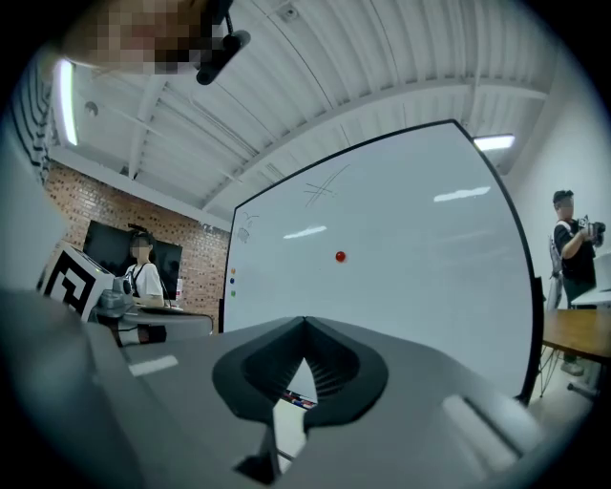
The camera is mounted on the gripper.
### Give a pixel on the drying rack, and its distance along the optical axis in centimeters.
not found

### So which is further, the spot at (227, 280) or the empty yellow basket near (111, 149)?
not found

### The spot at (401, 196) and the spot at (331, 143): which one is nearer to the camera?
spot at (401, 196)

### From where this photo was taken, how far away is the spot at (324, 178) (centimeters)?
54

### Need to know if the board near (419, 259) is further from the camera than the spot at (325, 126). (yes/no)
no

